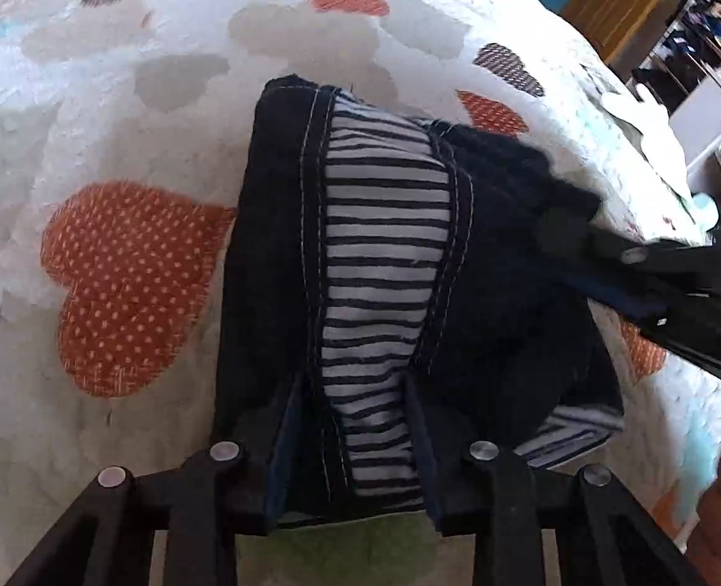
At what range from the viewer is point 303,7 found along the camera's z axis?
247mm

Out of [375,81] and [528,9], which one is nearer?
[375,81]

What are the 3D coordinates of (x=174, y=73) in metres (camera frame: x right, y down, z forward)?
(-0.110, -0.130, 0.181)

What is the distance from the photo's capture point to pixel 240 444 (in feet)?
0.255

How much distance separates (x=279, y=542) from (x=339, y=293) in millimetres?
87

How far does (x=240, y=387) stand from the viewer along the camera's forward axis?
0.375 feet

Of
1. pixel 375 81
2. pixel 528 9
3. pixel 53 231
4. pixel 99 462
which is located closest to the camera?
pixel 99 462

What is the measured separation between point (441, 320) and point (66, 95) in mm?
238

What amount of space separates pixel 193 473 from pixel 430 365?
0.266ft

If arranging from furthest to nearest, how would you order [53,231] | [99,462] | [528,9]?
[528,9] > [53,231] > [99,462]

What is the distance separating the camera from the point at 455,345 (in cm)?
12.5

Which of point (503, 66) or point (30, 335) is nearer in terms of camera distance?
point (30, 335)

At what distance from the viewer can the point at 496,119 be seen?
242mm

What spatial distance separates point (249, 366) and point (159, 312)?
0.043 meters

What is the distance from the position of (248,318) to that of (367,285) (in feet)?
0.127

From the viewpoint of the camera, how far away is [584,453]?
13.6 centimetres

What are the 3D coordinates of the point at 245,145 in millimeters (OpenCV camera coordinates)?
(-56, -71, 170)

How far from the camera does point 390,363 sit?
119mm

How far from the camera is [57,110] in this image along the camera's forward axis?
0.148 metres

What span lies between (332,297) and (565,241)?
0.287ft

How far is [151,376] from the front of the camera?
0.385ft

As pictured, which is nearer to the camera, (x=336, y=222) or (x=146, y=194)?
(x=336, y=222)

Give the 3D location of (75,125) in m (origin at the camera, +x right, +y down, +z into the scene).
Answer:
(-0.153, -0.088, 0.148)
